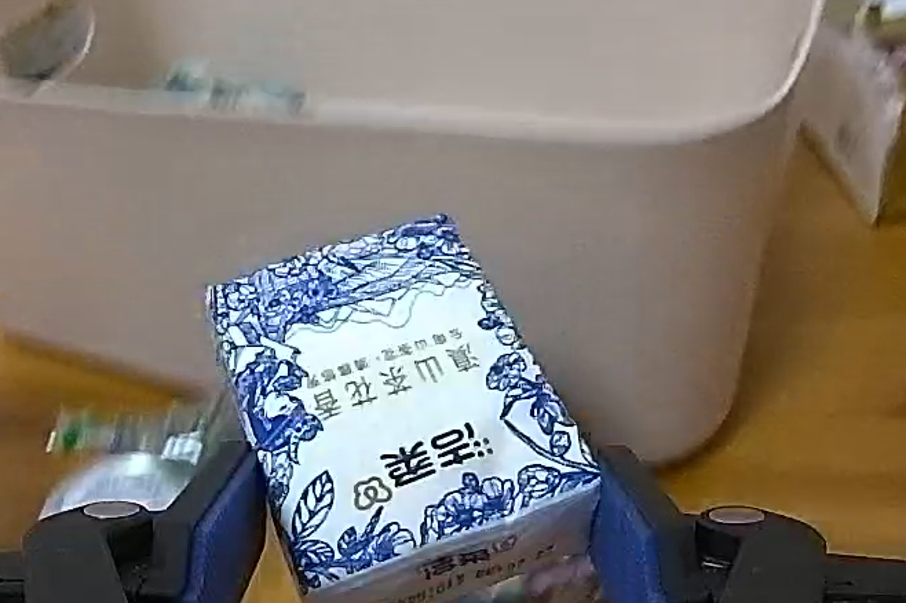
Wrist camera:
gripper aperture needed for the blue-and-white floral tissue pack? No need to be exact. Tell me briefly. I'd say 38 mm.
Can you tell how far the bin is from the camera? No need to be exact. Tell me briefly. Maybe 410 mm.
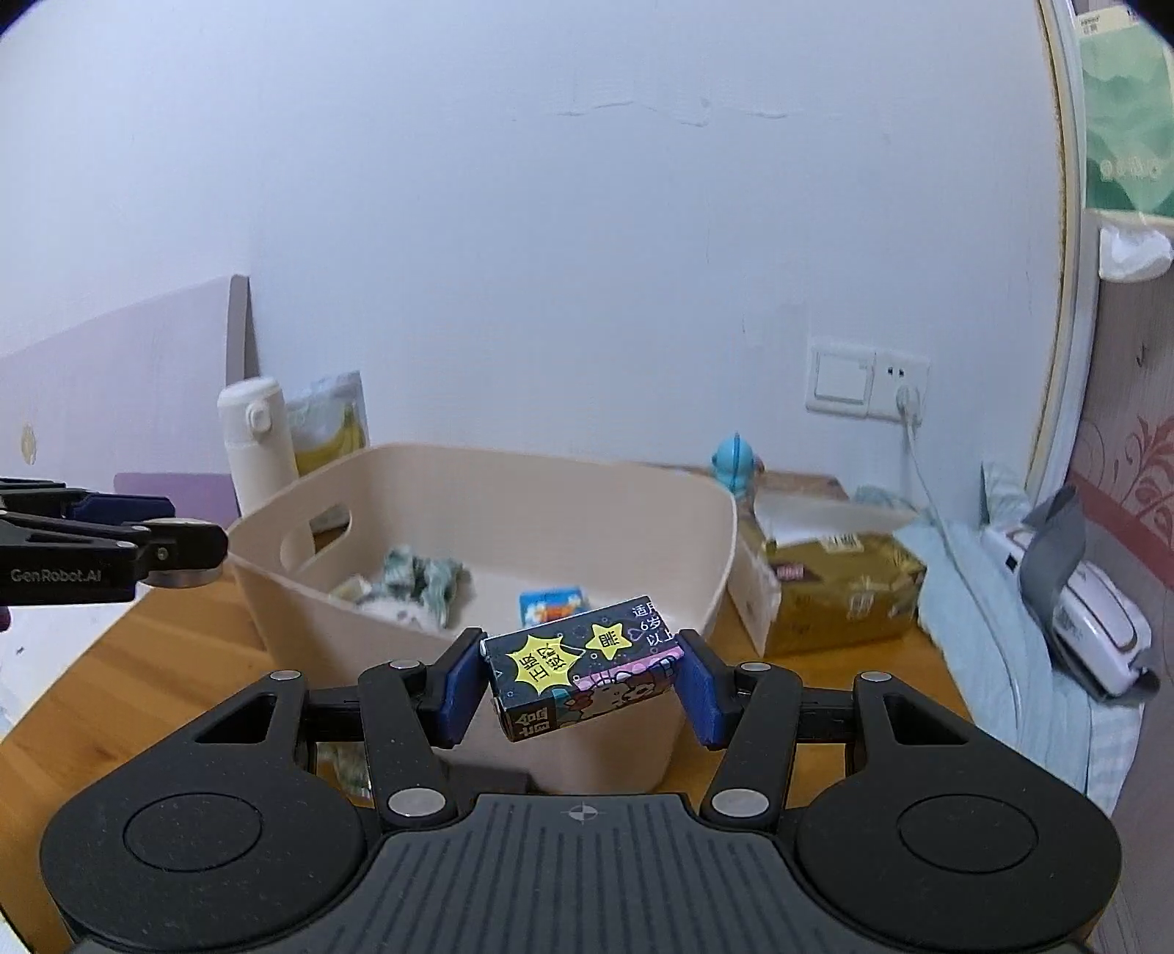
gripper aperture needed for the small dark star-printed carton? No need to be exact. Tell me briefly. I'd say 25 mm.
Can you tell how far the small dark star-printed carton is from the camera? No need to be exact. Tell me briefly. Maybe 123 mm.
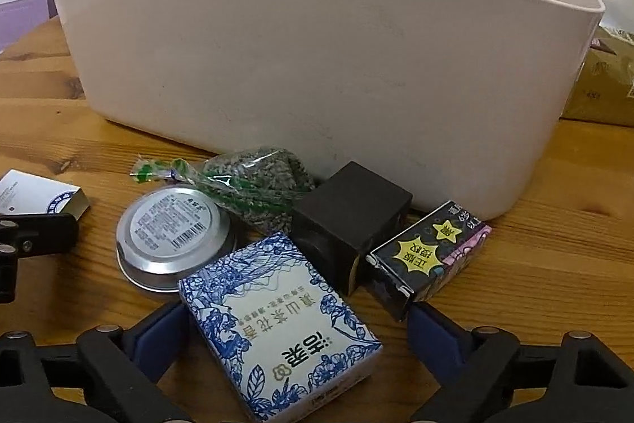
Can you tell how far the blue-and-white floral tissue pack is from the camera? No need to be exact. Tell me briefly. Maybe 129 mm.
